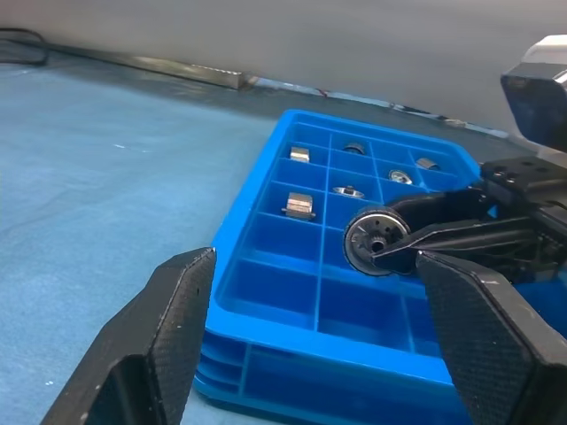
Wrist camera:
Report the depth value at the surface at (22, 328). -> about 0.196 m
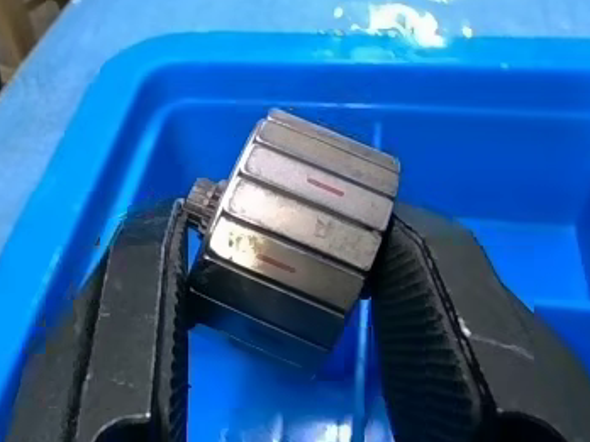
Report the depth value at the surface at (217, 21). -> about 0.282 m
